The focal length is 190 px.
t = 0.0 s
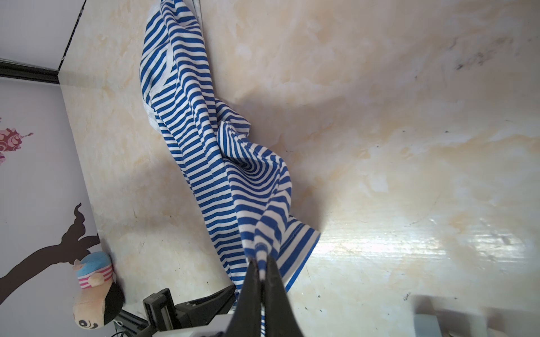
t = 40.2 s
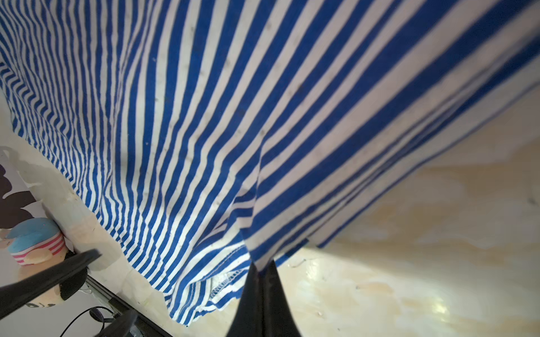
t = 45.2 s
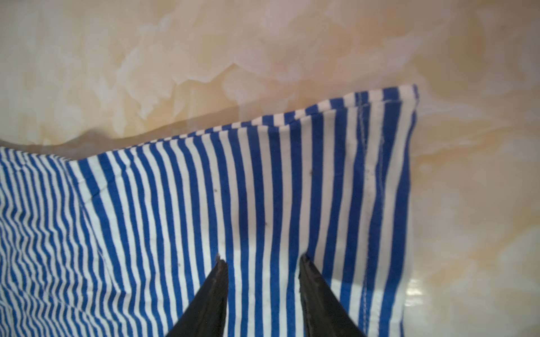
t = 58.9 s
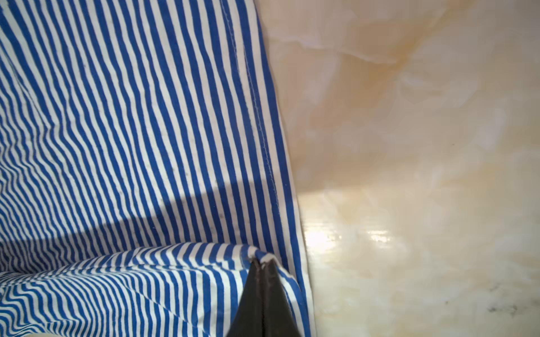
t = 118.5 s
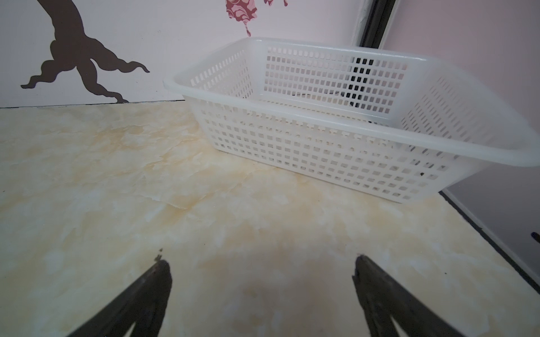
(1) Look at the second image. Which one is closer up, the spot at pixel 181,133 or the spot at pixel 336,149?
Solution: the spot at pixel 336,149
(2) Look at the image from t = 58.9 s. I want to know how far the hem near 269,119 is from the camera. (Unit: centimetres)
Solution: 11.2 cm
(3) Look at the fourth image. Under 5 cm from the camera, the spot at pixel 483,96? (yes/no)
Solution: no
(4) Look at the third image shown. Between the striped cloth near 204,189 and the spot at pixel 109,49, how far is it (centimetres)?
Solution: 8.9 cm
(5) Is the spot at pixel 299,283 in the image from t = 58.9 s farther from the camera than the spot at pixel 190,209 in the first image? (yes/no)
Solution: no
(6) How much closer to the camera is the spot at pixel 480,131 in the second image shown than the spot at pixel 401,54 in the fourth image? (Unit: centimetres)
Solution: 3.9 cm
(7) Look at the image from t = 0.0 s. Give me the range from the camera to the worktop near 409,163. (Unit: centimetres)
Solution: 15.0 cm
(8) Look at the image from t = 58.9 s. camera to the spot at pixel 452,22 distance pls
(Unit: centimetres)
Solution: 8.6 cm
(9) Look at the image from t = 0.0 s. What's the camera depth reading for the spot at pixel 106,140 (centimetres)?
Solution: 47.7 cm
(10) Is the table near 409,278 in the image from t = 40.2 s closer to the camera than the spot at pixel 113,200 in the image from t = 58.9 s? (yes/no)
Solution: yes
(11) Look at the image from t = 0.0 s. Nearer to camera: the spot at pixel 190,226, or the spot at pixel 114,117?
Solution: the spot at pixel 190,226
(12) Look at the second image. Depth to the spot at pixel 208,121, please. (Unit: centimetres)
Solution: 9.7 cm
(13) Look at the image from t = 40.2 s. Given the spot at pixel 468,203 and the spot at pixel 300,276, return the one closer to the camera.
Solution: the spot at pixel 468,203
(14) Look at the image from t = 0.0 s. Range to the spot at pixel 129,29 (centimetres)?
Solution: 35.3 cm
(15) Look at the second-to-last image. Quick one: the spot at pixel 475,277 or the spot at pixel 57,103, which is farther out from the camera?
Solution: the spot at pixel 57,103
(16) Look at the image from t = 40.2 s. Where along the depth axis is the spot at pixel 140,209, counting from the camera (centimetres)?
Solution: 17.0 cm
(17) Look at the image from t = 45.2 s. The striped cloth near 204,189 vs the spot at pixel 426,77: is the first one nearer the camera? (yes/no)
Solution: no
